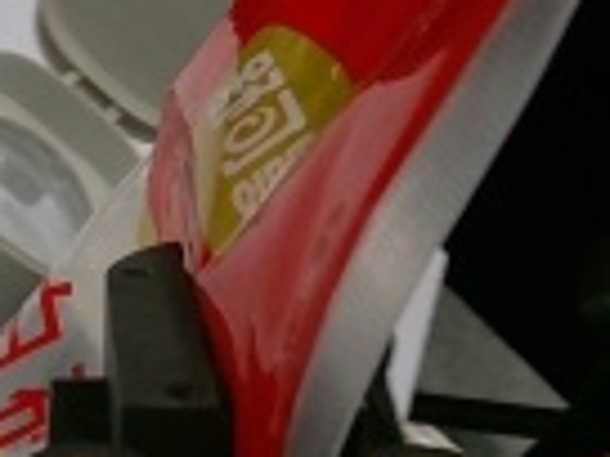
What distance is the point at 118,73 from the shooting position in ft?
1.043

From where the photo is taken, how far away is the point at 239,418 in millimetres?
87

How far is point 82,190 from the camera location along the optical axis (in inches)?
12.34

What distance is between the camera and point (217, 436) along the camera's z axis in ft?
0.275

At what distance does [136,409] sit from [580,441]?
55.5cm

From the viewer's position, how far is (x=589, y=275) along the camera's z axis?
1.841 feet

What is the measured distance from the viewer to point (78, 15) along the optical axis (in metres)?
0.309

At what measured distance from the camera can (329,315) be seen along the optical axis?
8.1 centimetres

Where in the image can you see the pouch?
(338, 114)

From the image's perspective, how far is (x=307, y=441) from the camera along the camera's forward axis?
80mm

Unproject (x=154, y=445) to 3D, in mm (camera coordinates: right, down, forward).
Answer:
(-13, 19, 82)

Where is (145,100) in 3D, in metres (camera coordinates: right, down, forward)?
(-0.053, -0.042, 0.321)
